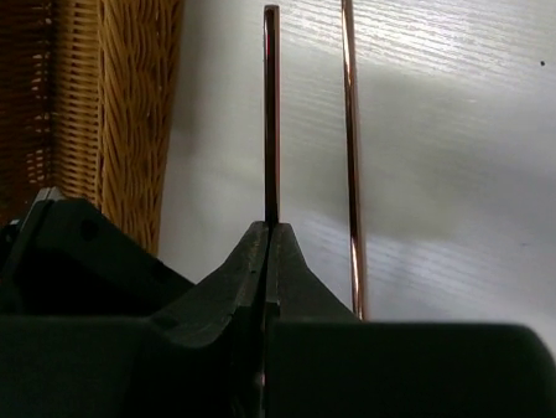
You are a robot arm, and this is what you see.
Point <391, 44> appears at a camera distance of 23.0 centimeters.
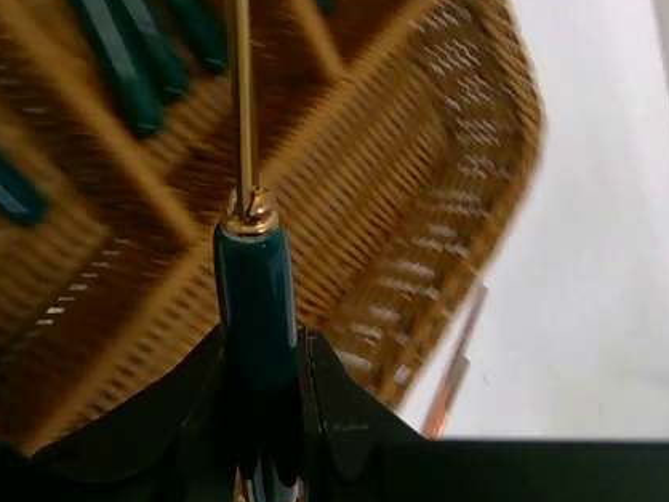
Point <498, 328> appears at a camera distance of 45.8 centimeters.
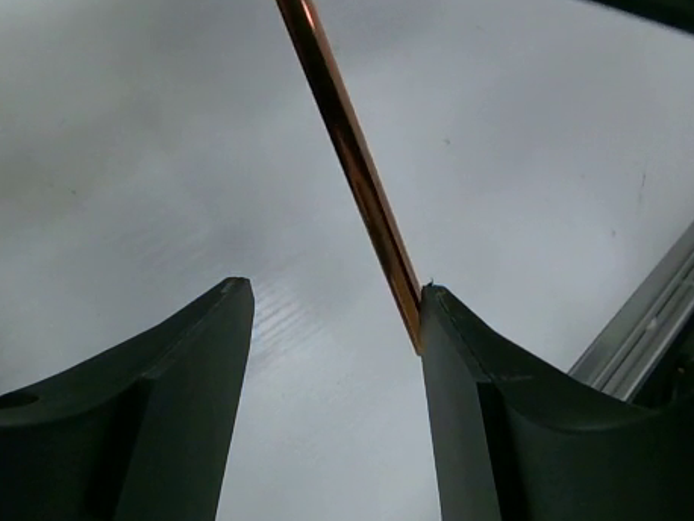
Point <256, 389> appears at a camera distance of 26.7 centimeters.
